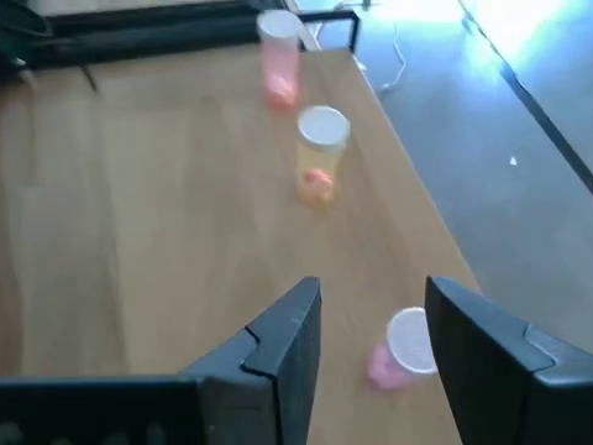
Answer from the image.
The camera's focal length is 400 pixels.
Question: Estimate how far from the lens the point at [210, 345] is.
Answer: 21.4 centimetres.

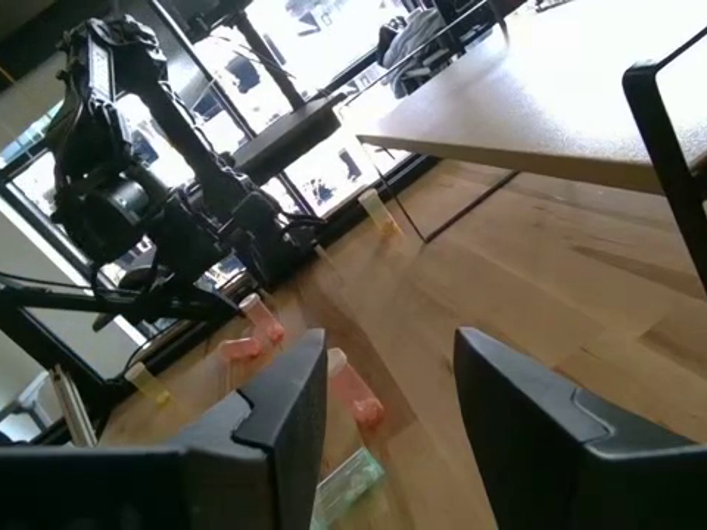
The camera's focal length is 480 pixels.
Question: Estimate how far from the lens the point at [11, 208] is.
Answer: 314.1 centimetres.

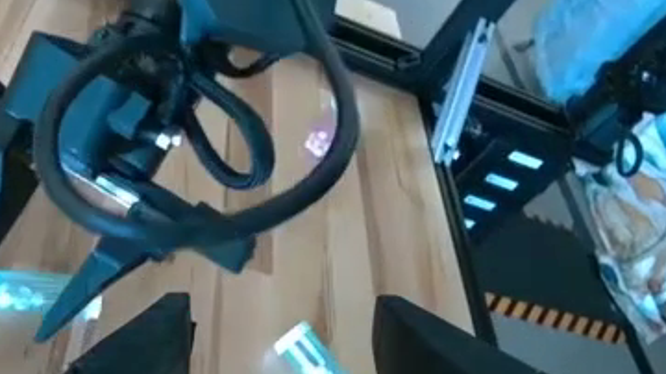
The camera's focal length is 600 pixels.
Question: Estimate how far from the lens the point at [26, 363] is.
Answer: 31.0 centimetres.

